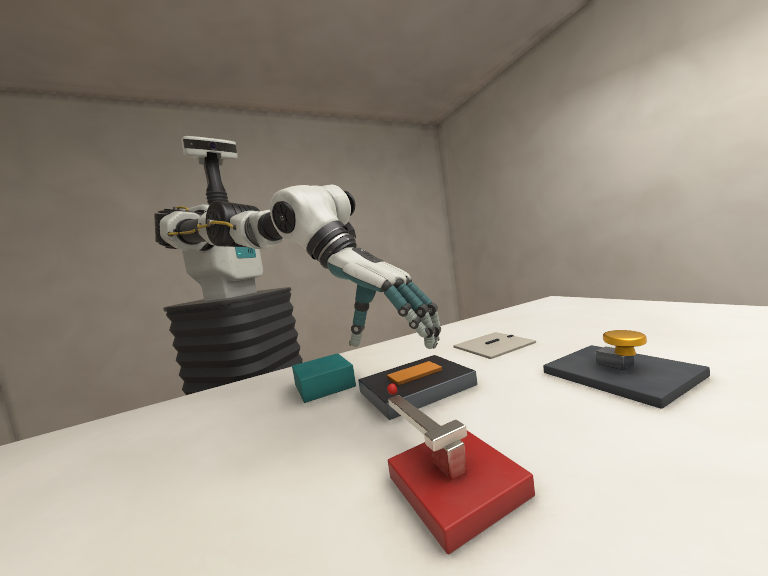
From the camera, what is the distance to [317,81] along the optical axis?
7.885 feet

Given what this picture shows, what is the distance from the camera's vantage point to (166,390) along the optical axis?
244.8 centimetres

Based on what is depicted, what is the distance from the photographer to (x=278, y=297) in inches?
40.38

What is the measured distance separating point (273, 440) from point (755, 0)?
2.659m

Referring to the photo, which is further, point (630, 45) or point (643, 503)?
point (630, 45)

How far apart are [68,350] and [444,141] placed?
3.963 meters

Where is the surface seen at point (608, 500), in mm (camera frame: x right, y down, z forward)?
(192, 182, 252)

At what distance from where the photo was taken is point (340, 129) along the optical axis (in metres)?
3.035

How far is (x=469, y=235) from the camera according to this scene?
10.990 feet

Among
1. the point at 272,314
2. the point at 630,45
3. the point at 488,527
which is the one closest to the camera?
the point at 488,527

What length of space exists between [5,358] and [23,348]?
0.354ft

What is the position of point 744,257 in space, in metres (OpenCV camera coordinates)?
(1.900, -0.161, 1.552)

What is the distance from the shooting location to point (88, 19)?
160.0cm

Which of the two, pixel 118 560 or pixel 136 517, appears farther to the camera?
pixel 136 517

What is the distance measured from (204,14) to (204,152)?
1422 mm

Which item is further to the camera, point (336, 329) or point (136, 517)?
point (336, 329)

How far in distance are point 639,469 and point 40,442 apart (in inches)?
34.89

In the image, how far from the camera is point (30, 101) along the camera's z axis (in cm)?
207.3

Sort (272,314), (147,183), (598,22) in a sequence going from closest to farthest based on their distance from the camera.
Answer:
(272,314)
(598,22)
(147,183)

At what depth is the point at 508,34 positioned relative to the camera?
2178 millimetres

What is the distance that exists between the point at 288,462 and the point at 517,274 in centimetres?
288.2

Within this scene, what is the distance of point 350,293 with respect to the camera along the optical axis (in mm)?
3119

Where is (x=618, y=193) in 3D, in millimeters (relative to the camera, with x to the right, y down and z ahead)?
(1597, -643, 2005)
